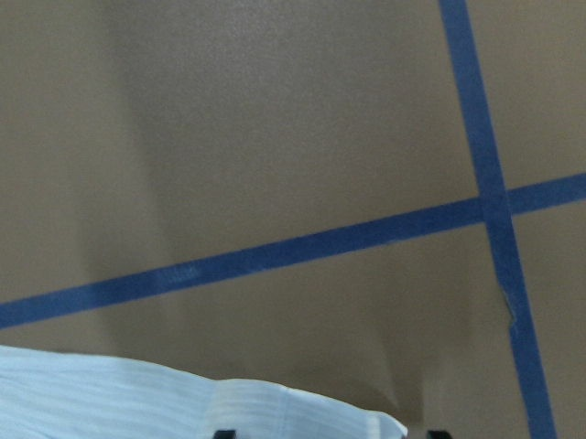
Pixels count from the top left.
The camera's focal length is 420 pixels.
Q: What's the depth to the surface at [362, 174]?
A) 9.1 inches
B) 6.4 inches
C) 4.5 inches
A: B) 6.4 inches
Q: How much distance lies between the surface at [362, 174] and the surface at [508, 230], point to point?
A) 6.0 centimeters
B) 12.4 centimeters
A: A) 6.0 centimeters
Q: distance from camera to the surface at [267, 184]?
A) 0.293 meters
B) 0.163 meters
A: B) 0.163 meters
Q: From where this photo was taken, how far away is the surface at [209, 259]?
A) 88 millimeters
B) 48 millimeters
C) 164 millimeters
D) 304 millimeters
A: C) 164 millimeters
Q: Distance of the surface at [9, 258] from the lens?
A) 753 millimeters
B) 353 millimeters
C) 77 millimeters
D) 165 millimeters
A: D) 165 millimeters
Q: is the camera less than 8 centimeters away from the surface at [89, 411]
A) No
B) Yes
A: A) No
